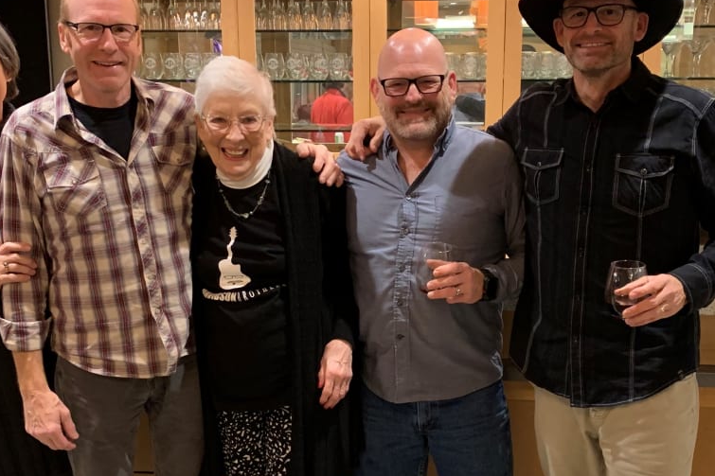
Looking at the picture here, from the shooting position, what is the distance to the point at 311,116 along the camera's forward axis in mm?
4226

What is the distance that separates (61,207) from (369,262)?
26.0 inches

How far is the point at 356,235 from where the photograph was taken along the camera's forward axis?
1.69 metres

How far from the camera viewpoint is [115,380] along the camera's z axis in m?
1.63

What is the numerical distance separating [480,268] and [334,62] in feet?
8.94

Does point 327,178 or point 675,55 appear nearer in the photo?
point 327,178

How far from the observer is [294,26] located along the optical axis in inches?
163

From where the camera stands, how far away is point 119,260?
158 centimetres

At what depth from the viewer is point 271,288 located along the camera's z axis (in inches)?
64.0

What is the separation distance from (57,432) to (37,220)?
46 cm

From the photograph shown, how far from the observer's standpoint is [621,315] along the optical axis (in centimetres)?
151

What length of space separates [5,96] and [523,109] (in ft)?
3.94

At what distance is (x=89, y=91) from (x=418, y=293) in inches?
32.1

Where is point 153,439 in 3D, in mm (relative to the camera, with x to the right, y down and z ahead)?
(-470, 465, 1749)

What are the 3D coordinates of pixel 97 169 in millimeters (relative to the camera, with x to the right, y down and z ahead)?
(-539, -141, 1565)

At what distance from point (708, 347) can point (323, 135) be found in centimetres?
265

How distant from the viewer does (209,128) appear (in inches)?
61.6

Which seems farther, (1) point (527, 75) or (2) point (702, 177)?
(1) point (527, 75)

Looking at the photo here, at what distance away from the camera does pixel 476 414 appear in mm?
1692

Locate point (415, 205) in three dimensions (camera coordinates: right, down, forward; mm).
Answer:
(124, -69, 1658)

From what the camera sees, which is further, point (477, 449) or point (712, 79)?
point (712, 79)
